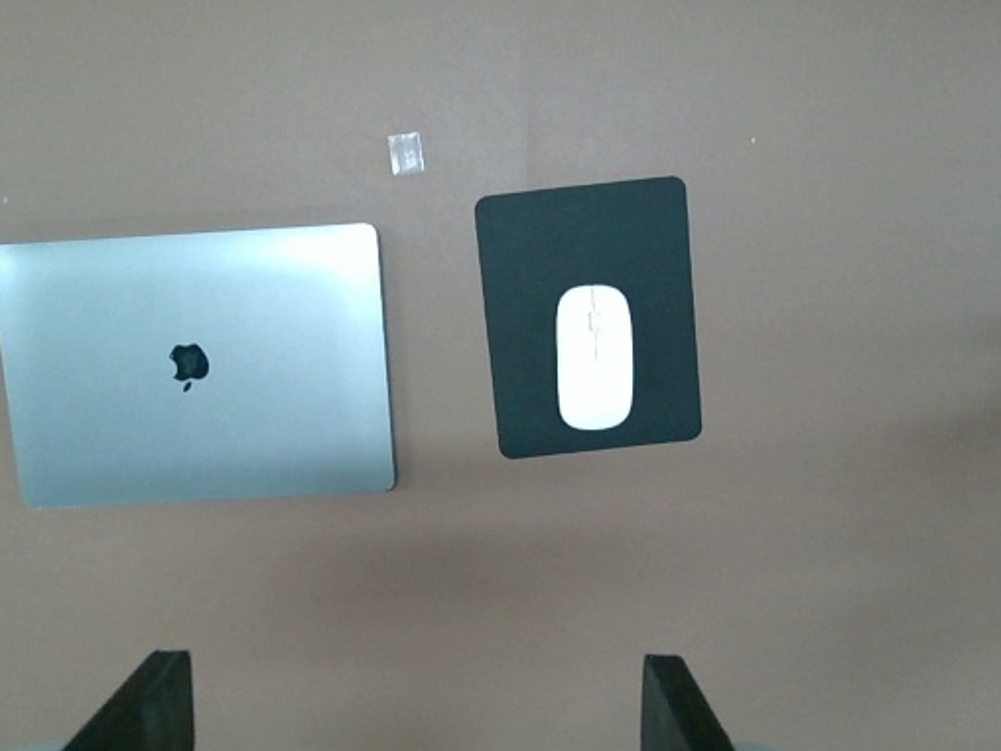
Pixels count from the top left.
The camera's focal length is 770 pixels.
Q1. After rotating the frame by 180°, which direction from the white mouse at column 594, row 316, left or right, would you look to find the silver laptop at column 192, row 365?
A1. right

Q2. Which would need a bigger patch of clear table to be put down, the silver laptop at column 192, row 365 or the white mouse at column 594, row 316?
A2. the silver laptop

Q3. If the image were flipped vertically, which would be further left, the small pale scrap at column 406, row 146 or the silver laptop at column 192, row 365?
A3. the silver laptop

Q4. In the camera view, does sliding the small pale scrap at column 406, row 146 toward the white mouse at column 594, row 316 mean moving it right or left?
A4. right

